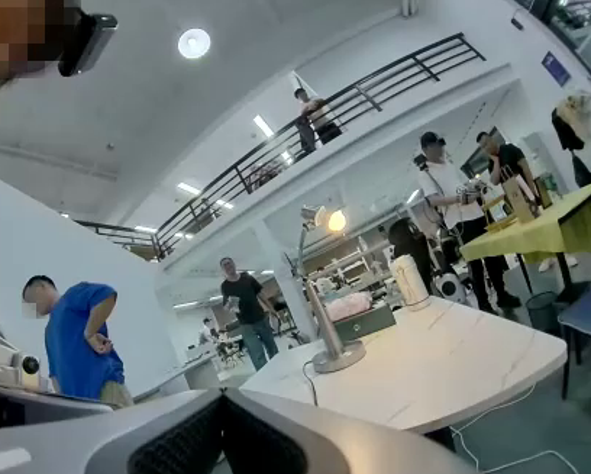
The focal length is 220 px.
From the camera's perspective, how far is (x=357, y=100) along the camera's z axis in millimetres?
3855

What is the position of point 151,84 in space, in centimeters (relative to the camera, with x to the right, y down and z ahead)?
(-263.3, -331.4, 355.9)

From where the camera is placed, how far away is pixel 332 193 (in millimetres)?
4211

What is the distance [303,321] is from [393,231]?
6.531ft

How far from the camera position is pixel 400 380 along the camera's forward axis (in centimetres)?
33.4

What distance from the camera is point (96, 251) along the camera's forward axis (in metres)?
1.56

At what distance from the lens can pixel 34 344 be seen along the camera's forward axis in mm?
643

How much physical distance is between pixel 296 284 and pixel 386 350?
2838mm

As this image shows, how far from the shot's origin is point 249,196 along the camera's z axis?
3.65 m

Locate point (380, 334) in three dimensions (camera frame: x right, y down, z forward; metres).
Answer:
(0.277, 0.286, 0.654)

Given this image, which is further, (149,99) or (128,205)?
(128,205)

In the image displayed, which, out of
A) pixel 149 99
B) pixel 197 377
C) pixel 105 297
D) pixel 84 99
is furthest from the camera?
pixel 149 99

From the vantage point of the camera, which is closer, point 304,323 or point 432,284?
point 432,284

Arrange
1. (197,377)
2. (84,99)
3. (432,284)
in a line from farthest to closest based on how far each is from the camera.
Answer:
(84,99) > (432,284) > (197,377)

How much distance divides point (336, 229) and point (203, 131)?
191.15 inches

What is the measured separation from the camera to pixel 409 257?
76.5cm

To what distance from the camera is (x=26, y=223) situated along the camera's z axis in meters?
0.97

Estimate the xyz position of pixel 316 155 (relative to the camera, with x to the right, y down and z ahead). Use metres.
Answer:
(0.345, -1.228, 3.444)

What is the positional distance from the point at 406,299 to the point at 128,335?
2061 millimetres

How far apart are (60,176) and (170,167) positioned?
288.3 cm

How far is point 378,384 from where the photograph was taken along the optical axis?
348 mm

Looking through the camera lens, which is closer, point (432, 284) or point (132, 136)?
point (432, 284)

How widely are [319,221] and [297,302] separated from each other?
2770 millimetres
